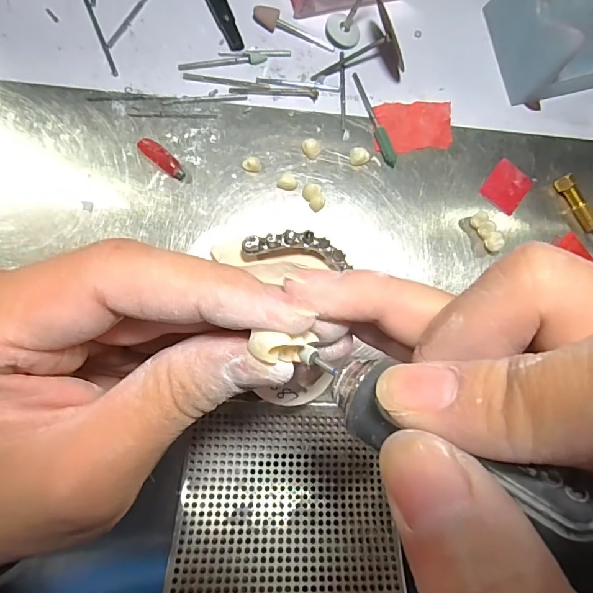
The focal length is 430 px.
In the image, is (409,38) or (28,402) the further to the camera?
(409,38)

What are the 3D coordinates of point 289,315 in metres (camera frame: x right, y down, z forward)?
(-0.001, 0.004, 0.101)

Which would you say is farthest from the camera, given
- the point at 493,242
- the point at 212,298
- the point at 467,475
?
the point at 493,242

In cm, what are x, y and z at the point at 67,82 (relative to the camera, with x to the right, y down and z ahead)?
(-11.5, -10.8, 22.3)

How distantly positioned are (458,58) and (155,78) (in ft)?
0.541

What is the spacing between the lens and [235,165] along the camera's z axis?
8.77 inches

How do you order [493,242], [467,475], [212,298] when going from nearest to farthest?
1. [467,475]
2. [212,298]
3. [493,242]

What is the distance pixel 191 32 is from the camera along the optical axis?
229mm

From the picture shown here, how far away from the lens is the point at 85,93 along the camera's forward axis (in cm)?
22.2

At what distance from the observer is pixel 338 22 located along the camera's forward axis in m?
0.227

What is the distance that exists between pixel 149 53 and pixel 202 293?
0.188 meters

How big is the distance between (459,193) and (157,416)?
7.51 inches

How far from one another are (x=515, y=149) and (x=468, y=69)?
53 mm

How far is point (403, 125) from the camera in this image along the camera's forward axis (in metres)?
0.227

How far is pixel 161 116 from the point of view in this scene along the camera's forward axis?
8.77 inches

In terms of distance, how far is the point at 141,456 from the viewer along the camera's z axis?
113mm

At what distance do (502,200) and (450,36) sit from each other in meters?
0.097

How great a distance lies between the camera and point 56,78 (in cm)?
22.3

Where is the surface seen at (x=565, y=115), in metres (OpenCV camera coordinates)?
(0.154, -0.104, 0.235)

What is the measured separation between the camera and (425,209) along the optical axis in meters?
0.225

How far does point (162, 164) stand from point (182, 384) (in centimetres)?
14.0

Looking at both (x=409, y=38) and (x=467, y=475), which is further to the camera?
(x=409, y=38)

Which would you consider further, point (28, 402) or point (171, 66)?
point (171, 66)
